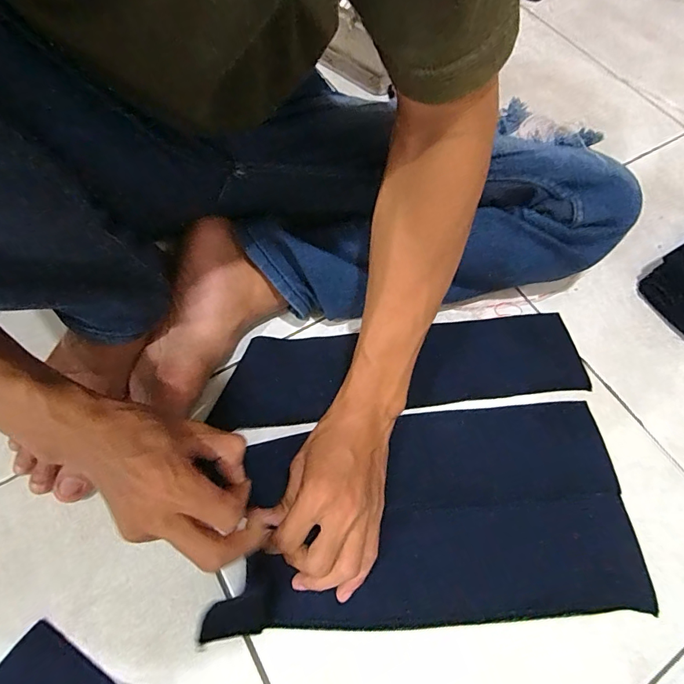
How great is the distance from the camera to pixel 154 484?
259 millimetres

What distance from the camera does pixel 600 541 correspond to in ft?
1.210

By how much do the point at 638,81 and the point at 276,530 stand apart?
814 millimetres

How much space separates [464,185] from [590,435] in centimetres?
26.9

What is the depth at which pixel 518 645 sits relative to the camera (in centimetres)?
33.4

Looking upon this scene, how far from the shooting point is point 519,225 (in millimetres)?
401

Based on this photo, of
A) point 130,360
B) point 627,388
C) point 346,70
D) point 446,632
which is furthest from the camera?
point 346,70

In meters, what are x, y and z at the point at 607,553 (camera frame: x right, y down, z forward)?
(0.224, 0.179, 0.364)

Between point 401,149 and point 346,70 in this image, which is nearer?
point 401,149

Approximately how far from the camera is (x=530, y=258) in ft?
1.361

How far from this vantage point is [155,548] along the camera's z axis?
1.152 feet

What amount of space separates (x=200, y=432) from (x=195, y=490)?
0.046 meters

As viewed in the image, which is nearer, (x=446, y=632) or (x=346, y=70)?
(x=446, y=632)

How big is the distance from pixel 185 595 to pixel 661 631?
0.375 meters

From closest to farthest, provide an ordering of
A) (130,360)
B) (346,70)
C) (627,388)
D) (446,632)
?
(446,632) → (130,360) → (627,388) → (346,70)

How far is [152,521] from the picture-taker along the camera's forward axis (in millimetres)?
258

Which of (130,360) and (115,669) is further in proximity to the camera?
(130,360)

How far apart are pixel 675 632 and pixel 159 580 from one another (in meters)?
0.408

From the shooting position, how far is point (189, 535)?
0.846ft

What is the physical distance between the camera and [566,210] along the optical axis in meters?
0.384

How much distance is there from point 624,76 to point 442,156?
59.5cm

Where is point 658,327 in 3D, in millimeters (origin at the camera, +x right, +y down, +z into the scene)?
(343, -16, 470)

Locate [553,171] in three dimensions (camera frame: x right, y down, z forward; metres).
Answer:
(0.188, -0.151, 0.384)
